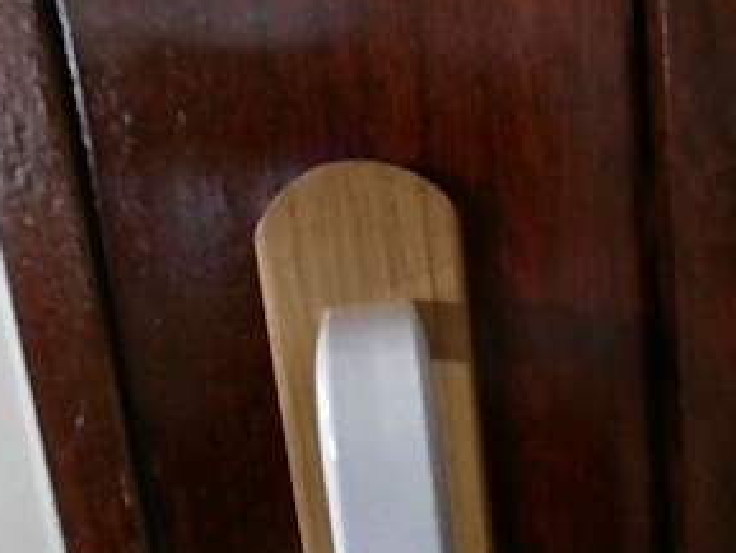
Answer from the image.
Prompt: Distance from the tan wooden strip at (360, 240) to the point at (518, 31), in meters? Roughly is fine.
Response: Approx. 0.04 m

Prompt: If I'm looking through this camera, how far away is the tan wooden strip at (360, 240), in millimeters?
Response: Approx. 140 mm

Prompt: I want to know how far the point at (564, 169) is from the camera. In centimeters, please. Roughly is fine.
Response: Approx. 14 cm

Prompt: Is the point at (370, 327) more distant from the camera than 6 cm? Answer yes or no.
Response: Yes

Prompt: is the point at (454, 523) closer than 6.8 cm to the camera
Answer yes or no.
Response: No

